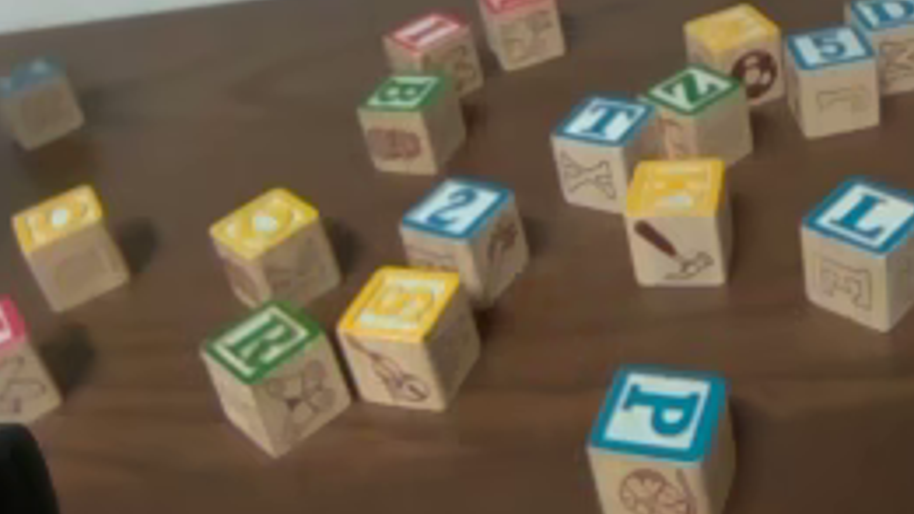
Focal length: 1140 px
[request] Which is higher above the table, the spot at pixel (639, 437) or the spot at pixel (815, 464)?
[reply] the spot at pixel (639, 437)
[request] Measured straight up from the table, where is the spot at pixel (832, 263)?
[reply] ~2.0 cm
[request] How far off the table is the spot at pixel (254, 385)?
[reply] ~2.9 cm
